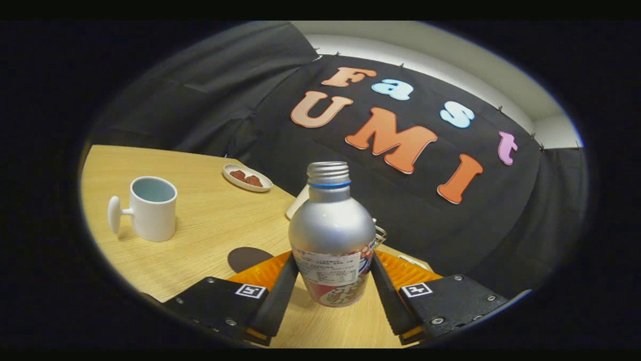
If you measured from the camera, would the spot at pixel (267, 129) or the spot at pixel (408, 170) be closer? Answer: Looks like the spot at pixel (408, 170).
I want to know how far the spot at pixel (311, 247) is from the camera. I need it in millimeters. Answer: Roughly 101 mm from the viewpoint.
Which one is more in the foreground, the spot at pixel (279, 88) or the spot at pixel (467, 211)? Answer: The spot at pixel (467, 211), I think.
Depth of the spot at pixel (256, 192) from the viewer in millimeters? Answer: It's 584 mm away.
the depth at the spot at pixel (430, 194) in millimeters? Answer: It's roughly 655 mm from the lens.
